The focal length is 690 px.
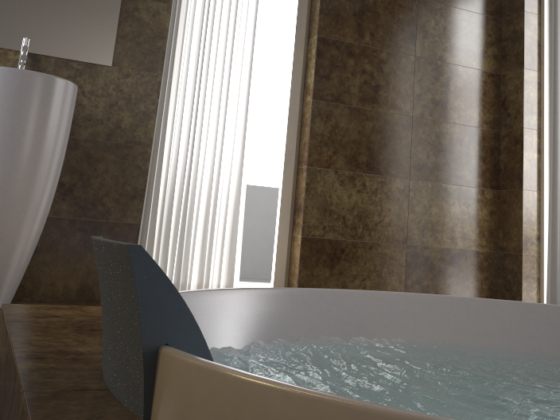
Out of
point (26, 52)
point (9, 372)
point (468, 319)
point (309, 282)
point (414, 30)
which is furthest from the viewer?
point (414, 30)

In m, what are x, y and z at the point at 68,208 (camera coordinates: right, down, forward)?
(-0.94, -0.02, 3.16)

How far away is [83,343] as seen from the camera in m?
1.43

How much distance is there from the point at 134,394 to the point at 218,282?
244cm

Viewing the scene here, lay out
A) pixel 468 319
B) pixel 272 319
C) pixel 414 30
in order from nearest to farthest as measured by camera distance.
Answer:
pixel 272 319, pixel 468 319, pixel 414 30

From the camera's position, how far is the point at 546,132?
3949mm

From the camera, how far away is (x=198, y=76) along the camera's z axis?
3.36m

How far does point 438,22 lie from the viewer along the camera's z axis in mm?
3939

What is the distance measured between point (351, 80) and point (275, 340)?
2.13 meters

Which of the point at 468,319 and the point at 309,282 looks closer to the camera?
the point at 468,319

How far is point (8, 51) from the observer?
3.04 m

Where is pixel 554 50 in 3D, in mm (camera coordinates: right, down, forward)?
(1515, -867, 3643)

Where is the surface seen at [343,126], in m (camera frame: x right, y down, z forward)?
(0.34, -0.45, 3.69)

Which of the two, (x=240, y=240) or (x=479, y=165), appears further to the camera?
(x=479, y=165)

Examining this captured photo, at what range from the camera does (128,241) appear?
3261 mm

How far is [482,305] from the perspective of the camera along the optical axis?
2.25 m

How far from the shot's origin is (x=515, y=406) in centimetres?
135

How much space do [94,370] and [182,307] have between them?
331mm

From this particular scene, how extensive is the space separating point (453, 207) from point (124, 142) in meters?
1.89

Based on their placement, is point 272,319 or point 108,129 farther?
point 108,129

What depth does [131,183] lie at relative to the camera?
3.26m

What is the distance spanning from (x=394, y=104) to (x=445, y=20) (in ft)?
2.13

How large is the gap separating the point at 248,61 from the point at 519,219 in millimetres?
1790
